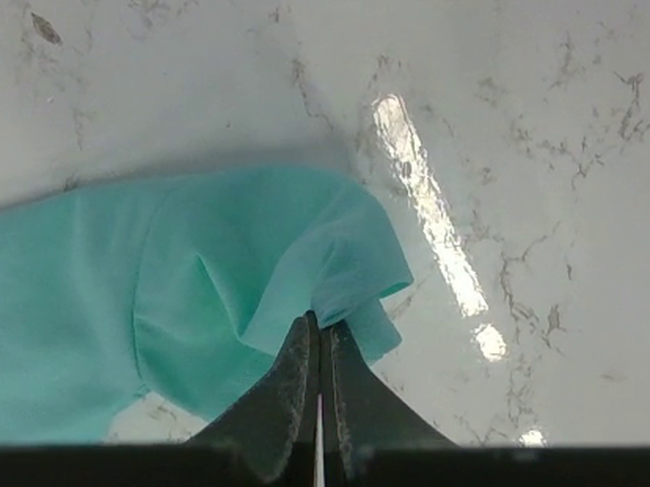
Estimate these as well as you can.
Input: Which is nearer to the camera, would you say: the surface at column 317, row 390 or the surface at column 533, row 150?
Output: surface at column 317, row 390
Input: How far does the surface at column 443, row 82 lie from the point of view of this shot (meters)? No need to be exact.
Output: 0.23
Input: nearer the camera? the surface at column 562, row 431 or the surface at column 118, row 30
Output: surface at column 118, row 30
